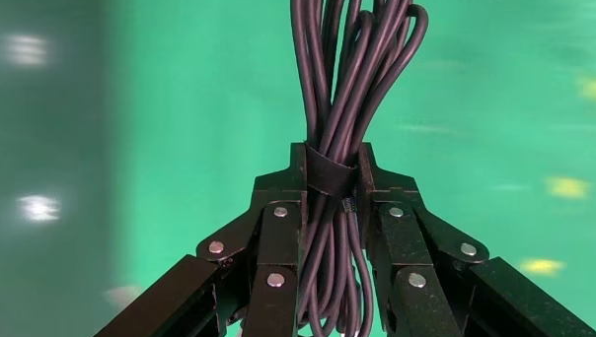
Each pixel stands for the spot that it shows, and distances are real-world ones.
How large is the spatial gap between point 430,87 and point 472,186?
71 mm

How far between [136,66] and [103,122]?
0.068 metres

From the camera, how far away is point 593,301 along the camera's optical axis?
27.6cm

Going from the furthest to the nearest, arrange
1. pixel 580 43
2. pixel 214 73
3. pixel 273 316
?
pixel 214 73 → pixel 580 43 → pixel 273 316

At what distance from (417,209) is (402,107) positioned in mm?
165

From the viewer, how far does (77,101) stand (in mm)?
380

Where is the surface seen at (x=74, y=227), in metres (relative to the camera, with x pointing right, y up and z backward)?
(-0.226, -0.059, -0.440)

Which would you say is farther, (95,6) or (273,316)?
(95,6)

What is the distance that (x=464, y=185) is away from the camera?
28.1 centimetres

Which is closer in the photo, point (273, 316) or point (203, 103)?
point (273, 316)

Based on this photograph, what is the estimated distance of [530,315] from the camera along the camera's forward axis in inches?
3.41

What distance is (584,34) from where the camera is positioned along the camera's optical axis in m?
0.226

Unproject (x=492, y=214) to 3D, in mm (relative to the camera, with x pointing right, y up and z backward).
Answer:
(128, -30, -280)

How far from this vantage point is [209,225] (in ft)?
1.208

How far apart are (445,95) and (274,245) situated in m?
0.197

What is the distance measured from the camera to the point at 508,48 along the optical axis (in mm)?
243

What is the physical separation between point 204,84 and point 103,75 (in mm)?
100

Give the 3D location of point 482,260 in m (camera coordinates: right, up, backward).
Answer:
(0.045, -0.022, -0.104)

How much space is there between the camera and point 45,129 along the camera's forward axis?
0.407 m

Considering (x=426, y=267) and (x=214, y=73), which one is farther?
(x=214, y=73)

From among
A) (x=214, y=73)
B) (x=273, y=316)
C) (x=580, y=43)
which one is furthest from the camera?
(x=214, y=73)

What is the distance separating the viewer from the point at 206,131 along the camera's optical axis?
0.337 metres

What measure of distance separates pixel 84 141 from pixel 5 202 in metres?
0.155
